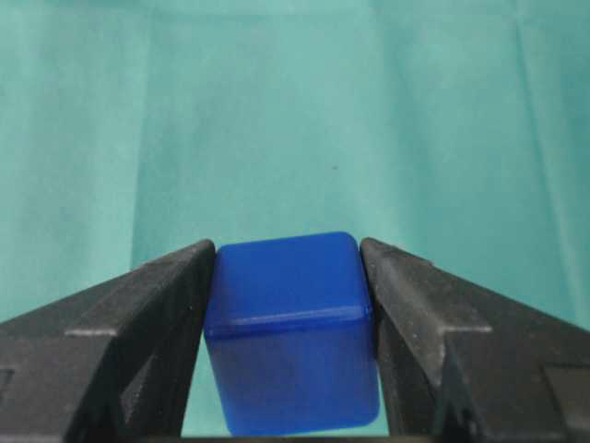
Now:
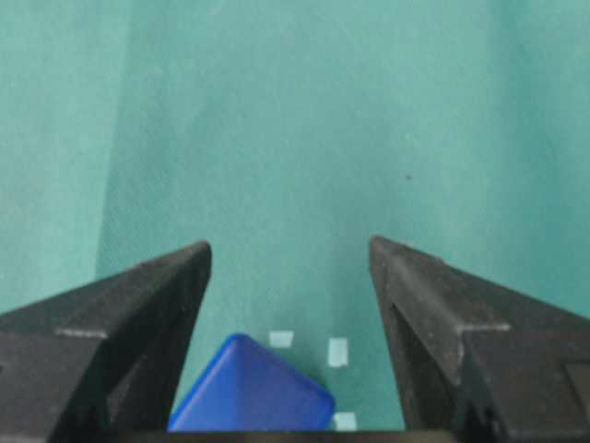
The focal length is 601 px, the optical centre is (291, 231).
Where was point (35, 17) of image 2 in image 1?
[79, 64]
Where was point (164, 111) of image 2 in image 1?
[173, 127]
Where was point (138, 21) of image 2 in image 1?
[152, 66]
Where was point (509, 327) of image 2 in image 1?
on the gripper
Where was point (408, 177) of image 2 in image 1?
[336, 168]
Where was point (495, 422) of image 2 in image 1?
on the gripper
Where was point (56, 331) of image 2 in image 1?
on the gripper
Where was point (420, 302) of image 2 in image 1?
on the gripper
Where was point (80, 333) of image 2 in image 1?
on the gripper
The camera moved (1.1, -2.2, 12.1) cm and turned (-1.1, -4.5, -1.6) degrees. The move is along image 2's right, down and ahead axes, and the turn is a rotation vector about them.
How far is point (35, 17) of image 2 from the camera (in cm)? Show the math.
Same point in image 1: (79, 64)
Lens distortion: small
Without the rotation = (79, 64) rotated by (1.1, 4.5, 1.6) degrees = (134, 51)
Disparity in x = 134 − 35 = 99 px
Pixels from centre = 134 − 291 = -157 px
Depth = (focal length × move right − pixels from centre × move ahead) ÷ disparity = (601 × 1.1 − (-157) × 12.1) ÷ 99 = (661.1 − (-1899.7)) ÷ 99 = 2560.8 ÷ 99 = 25.9 cm
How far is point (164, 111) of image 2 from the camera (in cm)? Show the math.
Same point in image 1: (173, 127)
Lens distortion: small
Without the rotation = (173, 127) rotated by (1.1, 4.5, 1.6) degrees = (224, 114)
Disparity in x = 224 − 164 = 60 px
Pixels from centre = 224 − 291 = -67 px
Depth = (focal length × move right − pixels from centre × move ahead) ÷ disparity = (601 × 1.1 − (-67) × 12.1) ÷ 60 = (661.1 − (-810.7)) ÷ 60 = 1471.8 ÷ 60 = 24.5 cm
